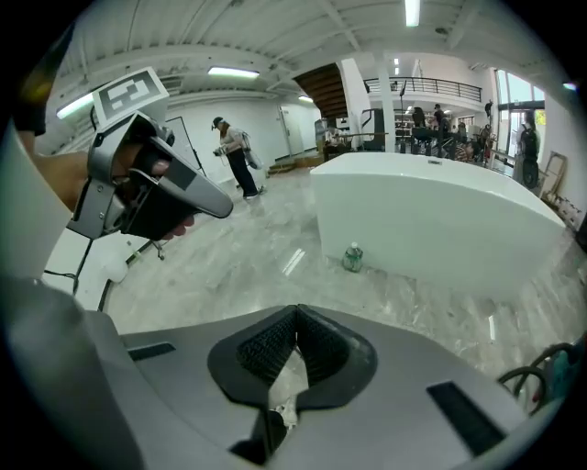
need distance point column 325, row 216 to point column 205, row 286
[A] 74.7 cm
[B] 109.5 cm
B
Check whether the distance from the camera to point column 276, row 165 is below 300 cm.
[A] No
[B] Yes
A
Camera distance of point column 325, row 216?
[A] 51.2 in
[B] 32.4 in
B
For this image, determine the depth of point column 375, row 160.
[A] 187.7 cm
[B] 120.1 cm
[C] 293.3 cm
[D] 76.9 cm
D
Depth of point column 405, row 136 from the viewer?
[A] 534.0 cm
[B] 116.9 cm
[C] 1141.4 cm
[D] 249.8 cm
D
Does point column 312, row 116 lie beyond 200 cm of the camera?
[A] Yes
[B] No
A
